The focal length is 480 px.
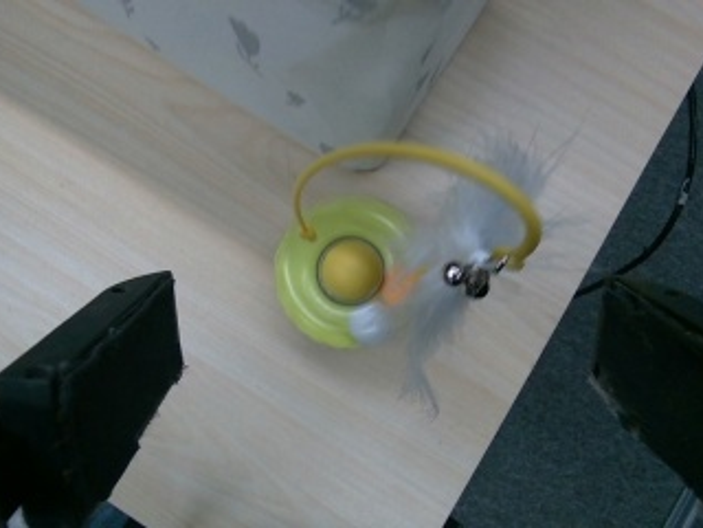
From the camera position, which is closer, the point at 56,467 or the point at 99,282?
the point at 56,467

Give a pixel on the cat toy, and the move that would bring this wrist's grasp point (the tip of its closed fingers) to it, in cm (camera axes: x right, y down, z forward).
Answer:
(348, 269), offset (-0.9, -0.4, 13.7)

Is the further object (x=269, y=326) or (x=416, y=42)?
(x=269, y=326)

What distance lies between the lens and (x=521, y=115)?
32.5cm

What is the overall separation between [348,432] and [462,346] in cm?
9.2

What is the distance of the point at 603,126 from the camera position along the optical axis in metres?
0.32

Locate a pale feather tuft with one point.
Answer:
(455, 295)

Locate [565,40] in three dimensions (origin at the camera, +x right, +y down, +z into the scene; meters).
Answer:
(0.148, -0.154, 0.330)

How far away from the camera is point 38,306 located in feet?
1.03

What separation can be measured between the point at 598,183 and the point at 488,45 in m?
0.12

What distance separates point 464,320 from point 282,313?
119 millimetres

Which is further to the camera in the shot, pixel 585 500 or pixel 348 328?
pixel 585 500

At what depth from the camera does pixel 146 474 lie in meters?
0.30

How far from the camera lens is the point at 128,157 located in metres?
0.32

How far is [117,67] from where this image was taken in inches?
12.96

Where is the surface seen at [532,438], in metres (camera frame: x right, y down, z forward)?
(0.361, 0.348, 0.953)

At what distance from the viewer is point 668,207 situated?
0.97 meters

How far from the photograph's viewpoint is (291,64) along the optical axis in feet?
0.67

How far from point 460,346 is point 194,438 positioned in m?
0.18
